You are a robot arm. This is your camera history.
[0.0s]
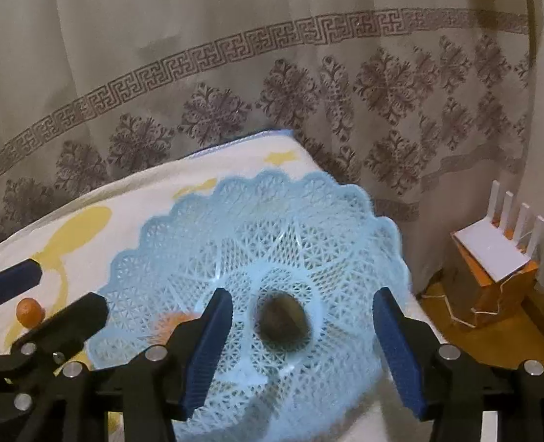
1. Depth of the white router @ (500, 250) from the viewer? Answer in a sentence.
It's roughly 68.7 centimetres from the lens.
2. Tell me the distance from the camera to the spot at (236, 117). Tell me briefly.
Depth: 55.9 centimetres.
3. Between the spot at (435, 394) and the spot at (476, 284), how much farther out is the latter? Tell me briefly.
by 62.7 centimetres
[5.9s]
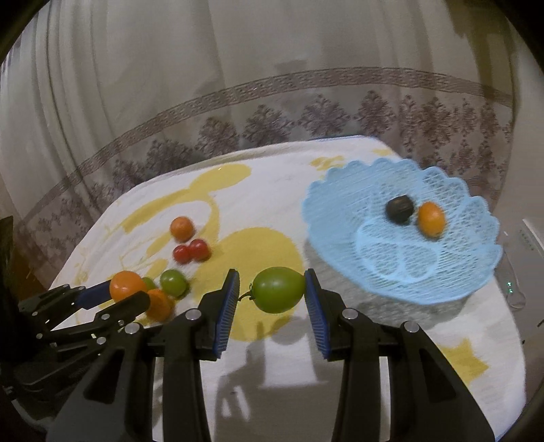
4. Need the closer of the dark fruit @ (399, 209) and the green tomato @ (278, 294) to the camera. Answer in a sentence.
The green tomato is closest.
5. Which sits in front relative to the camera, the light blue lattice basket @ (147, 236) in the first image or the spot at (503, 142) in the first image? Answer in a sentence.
The light blue lattice basket @ (147, 236) in the first image is closest.
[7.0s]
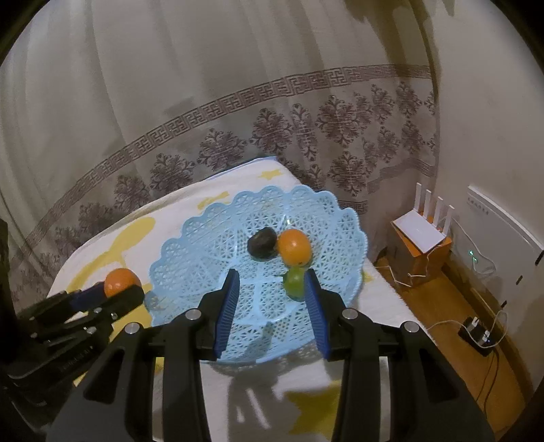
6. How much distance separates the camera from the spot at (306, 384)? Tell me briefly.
About 12.4 centimetres.
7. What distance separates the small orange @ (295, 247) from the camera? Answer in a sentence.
That's 20.9 centimetres.
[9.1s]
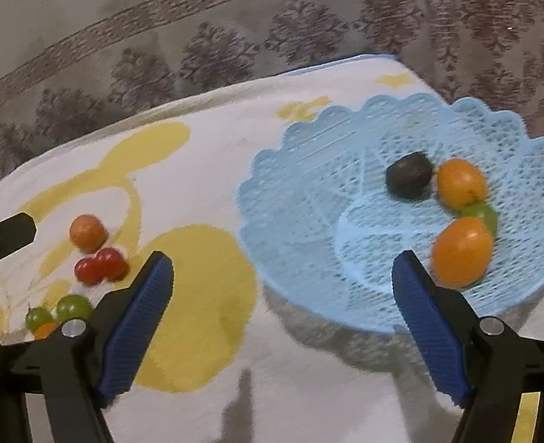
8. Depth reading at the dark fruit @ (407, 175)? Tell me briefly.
24.5 centimetres, roughly.
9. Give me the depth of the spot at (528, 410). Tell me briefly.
Looks like 12.3 centimetres.
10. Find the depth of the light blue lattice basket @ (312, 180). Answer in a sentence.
That's 27.4 centimetres.
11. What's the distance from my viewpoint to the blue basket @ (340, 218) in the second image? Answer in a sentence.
It's 23.3 centimetres away.
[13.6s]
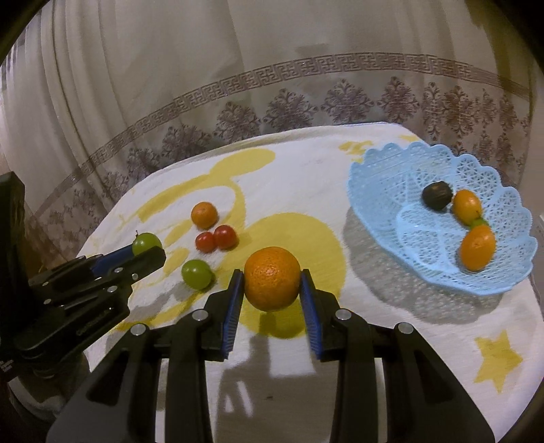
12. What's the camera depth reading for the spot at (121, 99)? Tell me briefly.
About 44.7 centimetres.
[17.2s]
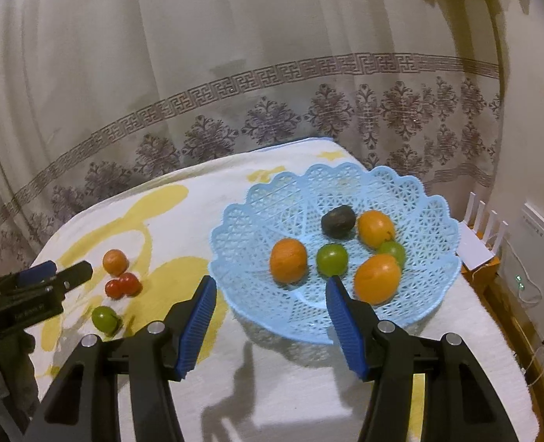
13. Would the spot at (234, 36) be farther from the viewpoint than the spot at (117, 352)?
yes
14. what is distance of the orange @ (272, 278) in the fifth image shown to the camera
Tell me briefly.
10.5 centimetres, roughly.
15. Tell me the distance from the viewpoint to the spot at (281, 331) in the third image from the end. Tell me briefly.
Looks like 21.3 centimetres.
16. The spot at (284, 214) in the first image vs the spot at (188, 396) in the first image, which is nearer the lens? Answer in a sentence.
That would be the spot at (188, 396) in the first image.
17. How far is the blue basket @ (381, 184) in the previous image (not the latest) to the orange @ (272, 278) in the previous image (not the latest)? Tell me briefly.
Close to 18.3 centimetres.
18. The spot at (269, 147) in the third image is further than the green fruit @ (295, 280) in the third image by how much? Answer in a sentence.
It's 39.4 centimetres farther away.
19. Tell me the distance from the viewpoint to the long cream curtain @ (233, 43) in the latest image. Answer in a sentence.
The long cream curtain @ (233, 43) in the latest image sits about 43.0 centimetres away.
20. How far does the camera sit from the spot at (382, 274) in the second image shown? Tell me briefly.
18.0 centimetres.
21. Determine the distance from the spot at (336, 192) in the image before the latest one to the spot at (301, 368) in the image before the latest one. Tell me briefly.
Around 21.6 centimetres.
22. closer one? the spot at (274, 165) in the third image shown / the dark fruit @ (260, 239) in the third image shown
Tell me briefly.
Closer: the dark fruit @ (260, 239) in the third image shown
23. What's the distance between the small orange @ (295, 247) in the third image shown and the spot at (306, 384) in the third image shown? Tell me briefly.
Estimated: 13.1 centimetres.
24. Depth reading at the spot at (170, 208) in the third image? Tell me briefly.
Approximately 45.3 centimetres.
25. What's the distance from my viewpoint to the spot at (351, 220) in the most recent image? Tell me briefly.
Roughly 23.6 centimetres from the viewpoint.
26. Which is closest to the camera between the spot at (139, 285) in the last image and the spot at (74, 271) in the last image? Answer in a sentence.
The spot at (74, 271) in the last image is in front.
